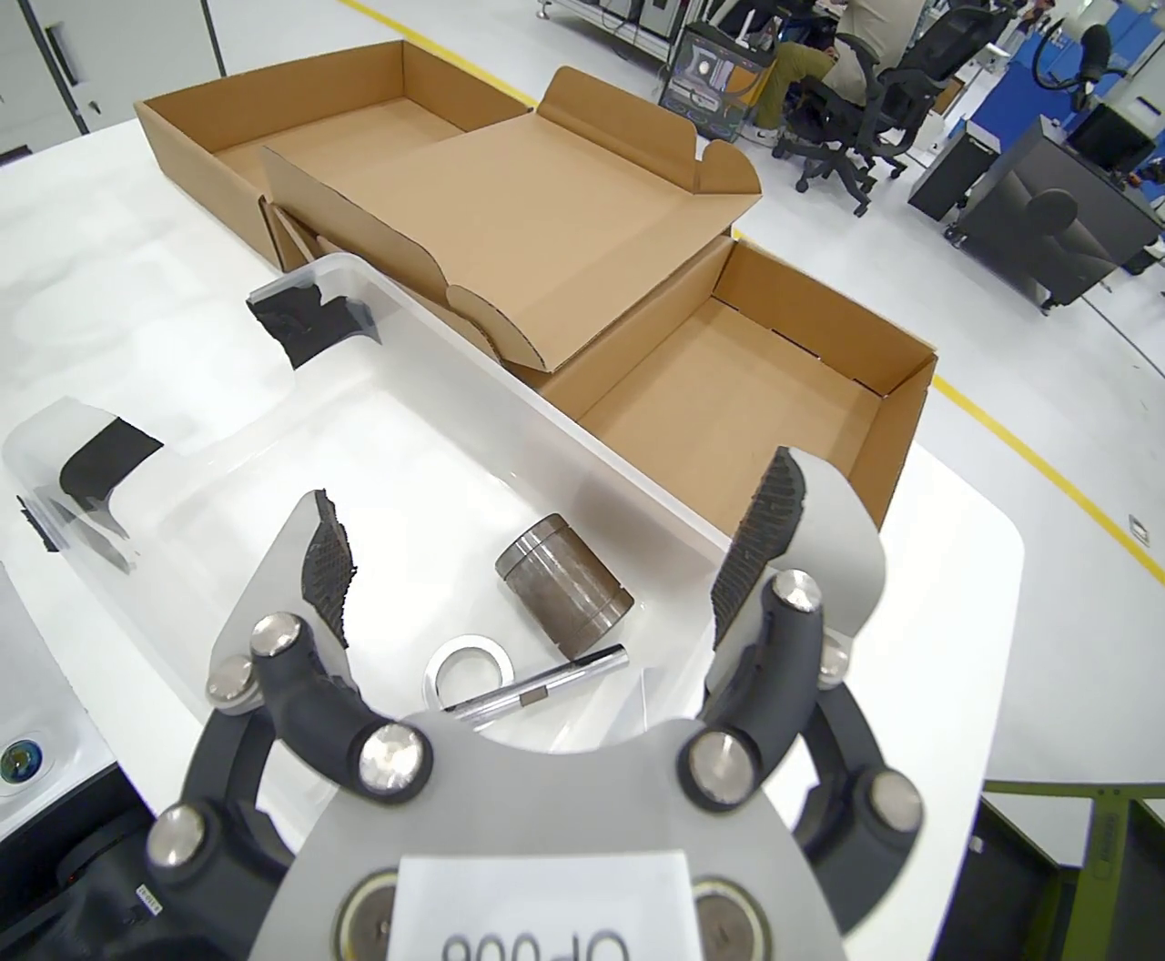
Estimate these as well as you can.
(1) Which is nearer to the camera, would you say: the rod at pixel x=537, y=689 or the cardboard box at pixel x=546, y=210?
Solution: The rod is nearer.
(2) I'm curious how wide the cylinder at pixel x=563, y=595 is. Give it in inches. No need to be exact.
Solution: 2 in or so.
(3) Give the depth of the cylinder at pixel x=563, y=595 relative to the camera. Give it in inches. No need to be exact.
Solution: The cylinder at pixel x=563, y=595 sits about 9 in away.
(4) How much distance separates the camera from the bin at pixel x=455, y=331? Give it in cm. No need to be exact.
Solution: 25 cm, roughly.
